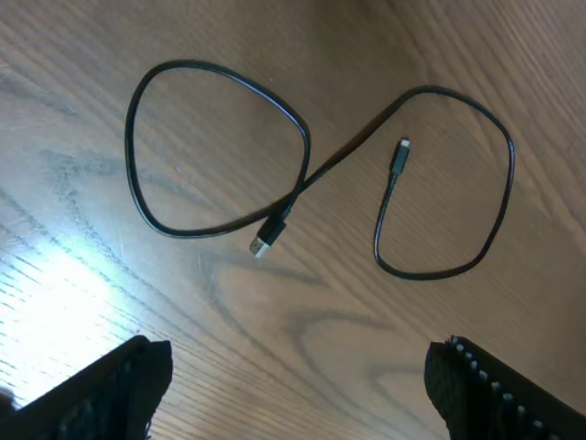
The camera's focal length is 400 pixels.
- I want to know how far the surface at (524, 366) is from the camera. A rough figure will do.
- 17in
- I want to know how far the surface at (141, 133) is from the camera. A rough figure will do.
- 10in
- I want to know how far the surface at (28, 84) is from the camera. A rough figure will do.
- 10in
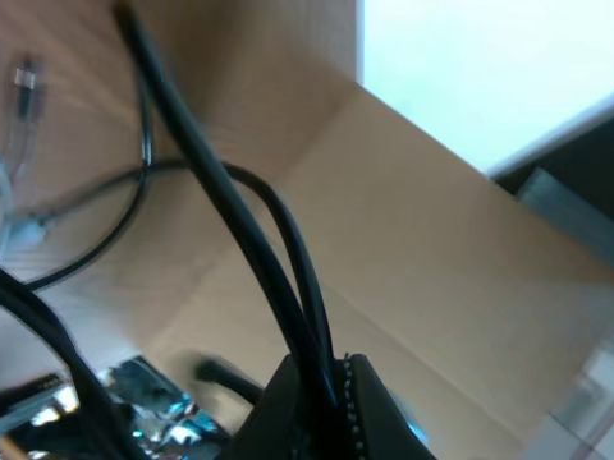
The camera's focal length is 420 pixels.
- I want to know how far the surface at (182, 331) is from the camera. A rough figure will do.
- 39in
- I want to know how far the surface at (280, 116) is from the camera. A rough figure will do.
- 28in
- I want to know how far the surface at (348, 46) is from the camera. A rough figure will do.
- 29in
